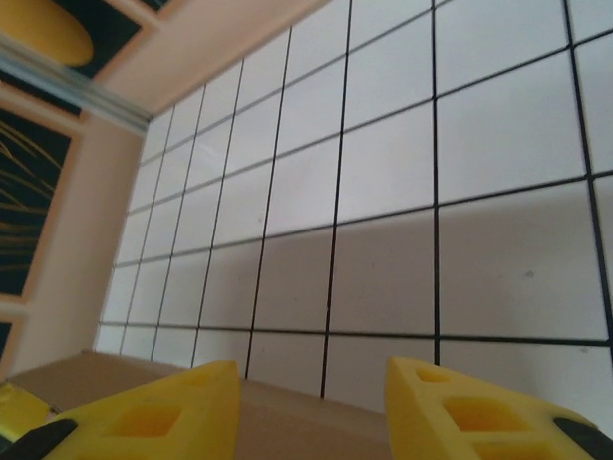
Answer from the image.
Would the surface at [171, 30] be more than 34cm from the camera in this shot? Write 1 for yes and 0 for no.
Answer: 1
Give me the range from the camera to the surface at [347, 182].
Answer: 37.9cm.
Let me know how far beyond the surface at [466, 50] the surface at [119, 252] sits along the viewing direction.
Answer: 37.4cm.
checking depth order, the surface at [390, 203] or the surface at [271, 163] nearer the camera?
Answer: The surface at [390, 203].
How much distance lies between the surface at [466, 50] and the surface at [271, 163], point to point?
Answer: 23.5cm.
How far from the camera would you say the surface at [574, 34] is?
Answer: 27.5cm.
